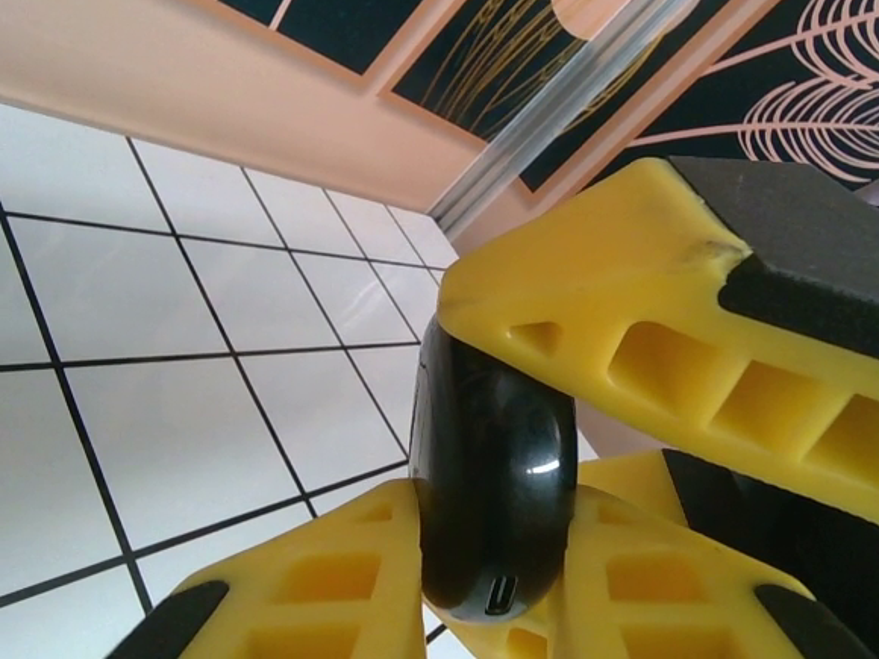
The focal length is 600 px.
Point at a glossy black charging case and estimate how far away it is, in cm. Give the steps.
Pixel: (493, 462)
Endpoints: (482, 622), (500, 360)
Apparent span = sqrt((500 - 482)**2 + (622 - 360)**2) = 263 px
Physical span ~ 3.5 cm
Distance = focal length * physical span / apparent span = 600 * 3.5 / 263 = 8.0 cm
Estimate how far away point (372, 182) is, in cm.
70.3
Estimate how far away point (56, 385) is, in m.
0.278
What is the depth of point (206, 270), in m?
0.404
